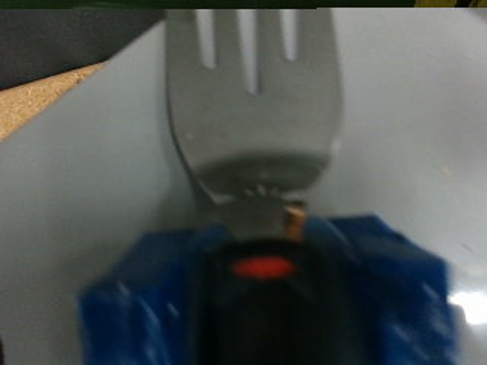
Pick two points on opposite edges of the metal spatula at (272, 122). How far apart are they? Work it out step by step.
Physical span ≈ 4.0 cm
Endpoints: (174, 125), (340, 121)
Span in pixels = √((340 − 174)² + (125 − 121)²) = 166 px
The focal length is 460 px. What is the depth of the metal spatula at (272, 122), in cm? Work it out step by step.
Depth = focal length × physical span / span in pixels = 460 × 4.0 / 166 = 11.1 cm
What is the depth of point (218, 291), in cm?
7.3
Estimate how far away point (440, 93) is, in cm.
11.5
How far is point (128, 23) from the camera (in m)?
0.367
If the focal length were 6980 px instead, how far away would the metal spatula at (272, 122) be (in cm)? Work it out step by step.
Depth = focal length × physical span / span in pixels = 6980 × 4.0 / 166 = 168.2 cm
